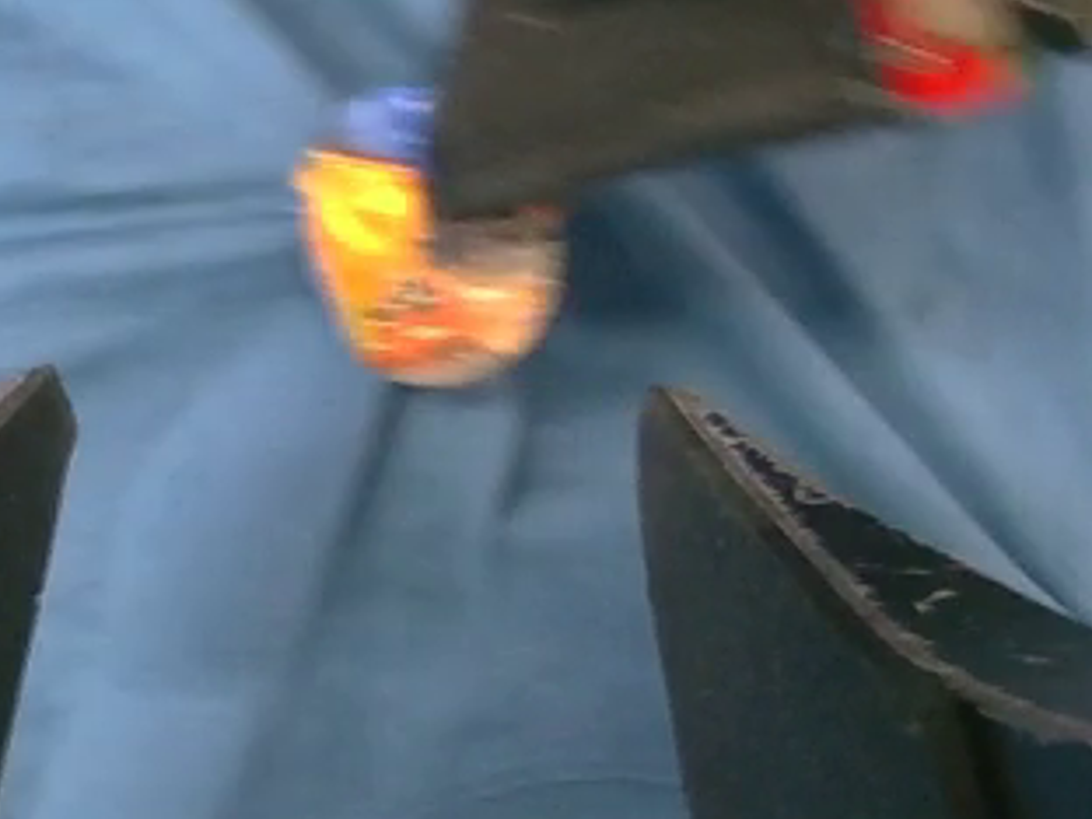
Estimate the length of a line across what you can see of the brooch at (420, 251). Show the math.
Actual size ≈ 4.5 cm
Endpoints: (311, 145), (524, 353)
Size in the image = √((524 - 311)² + (353 - 145)²) = 298 px
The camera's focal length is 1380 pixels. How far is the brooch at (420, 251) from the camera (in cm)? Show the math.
Distance from the camera = focal length · actual size / size in the image = 1380 · 4.5 / 298 = 20.8 cm
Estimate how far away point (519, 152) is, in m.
0.17
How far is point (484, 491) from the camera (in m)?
0.24
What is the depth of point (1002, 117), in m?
0.26
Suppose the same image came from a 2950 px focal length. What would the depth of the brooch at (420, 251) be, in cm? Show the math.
Distance from the camera = focal length · actual size / size in the image = 2950 · 4.5 / 298 = 44.5 cm
